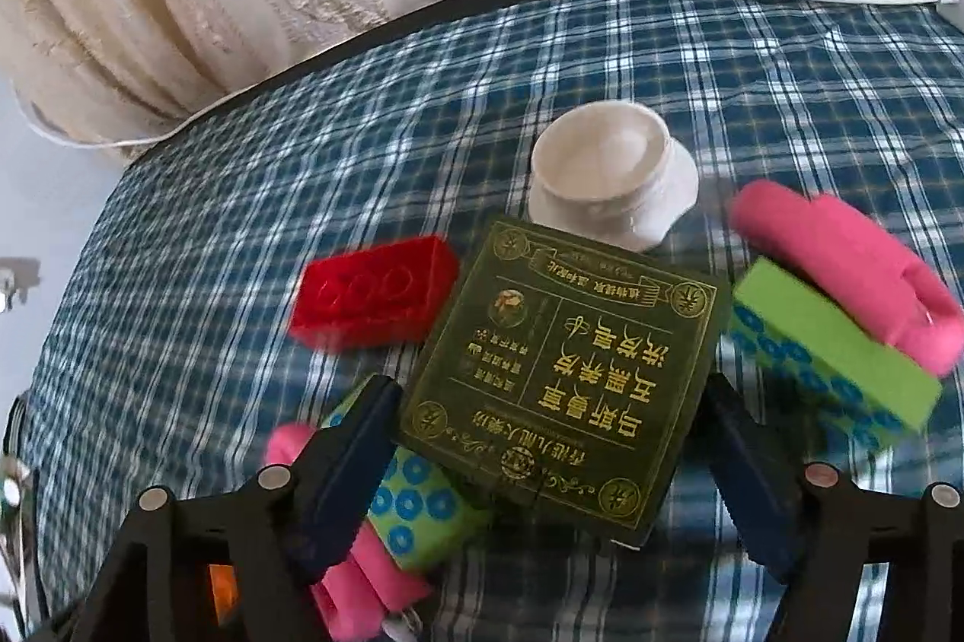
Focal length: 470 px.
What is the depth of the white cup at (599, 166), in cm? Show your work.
Real size ≈ 6.2 cm
Endpoints: (533, 147), (697, 195)
Size in pixels = √((697 - 533)² + (195 - 147)²) = 171 px
Depth = focal length · real size / size in pixels = 470 · 6.2 / 171 = 17.0 cm
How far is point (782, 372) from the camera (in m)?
0.115
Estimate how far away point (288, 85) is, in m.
0.362
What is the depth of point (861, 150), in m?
0.153
